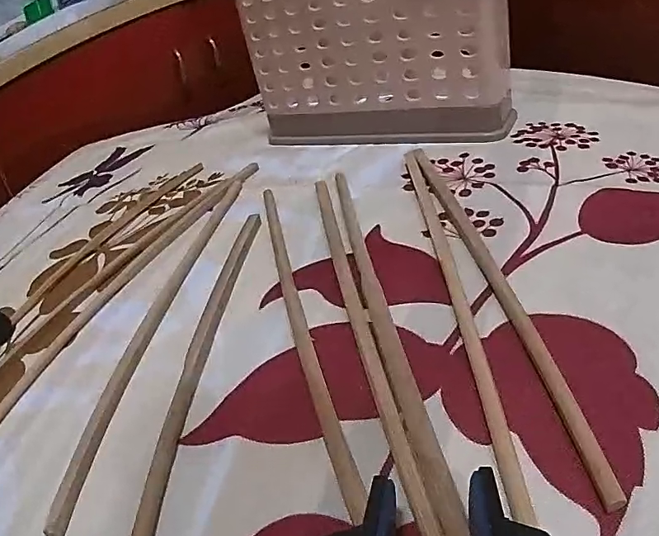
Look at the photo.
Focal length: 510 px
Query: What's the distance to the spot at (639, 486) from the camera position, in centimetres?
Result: 10.7
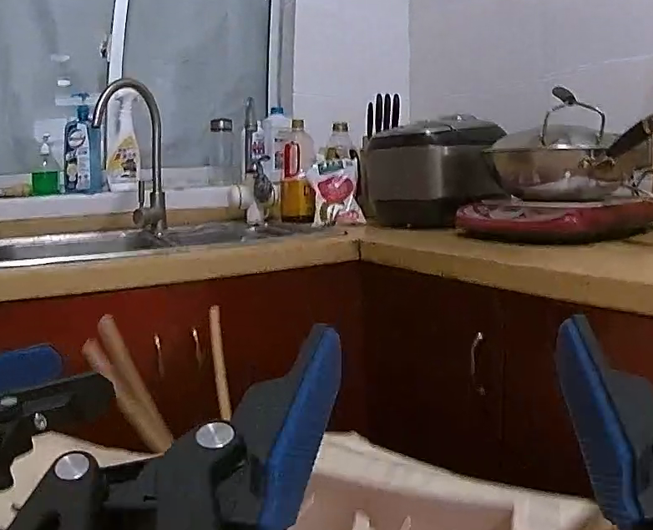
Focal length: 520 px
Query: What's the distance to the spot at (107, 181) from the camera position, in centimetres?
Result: 131.9
